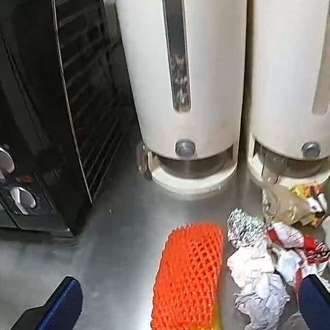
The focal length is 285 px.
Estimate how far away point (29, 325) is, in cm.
7.3
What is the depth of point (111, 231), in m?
0.40
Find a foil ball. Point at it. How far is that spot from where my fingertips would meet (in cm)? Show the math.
Where the fingertips would meet: at (191, 274), depth ≈ 13.1 cm
Foil ball: at (245, 227), depth ≈ 36.0 cm
Forward = object depth - fingertip depth = 36.0 - 13.1 = 22.9 cm
Right of the fingertips ≈ 6.9 cm
Down from the fingertips ≈ -0.1 cm
Total distance = √(forward² + right² + down²) = √(22.9² + 6.9² + (-0.1)²) = 23.9 cm
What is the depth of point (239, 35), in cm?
29.3
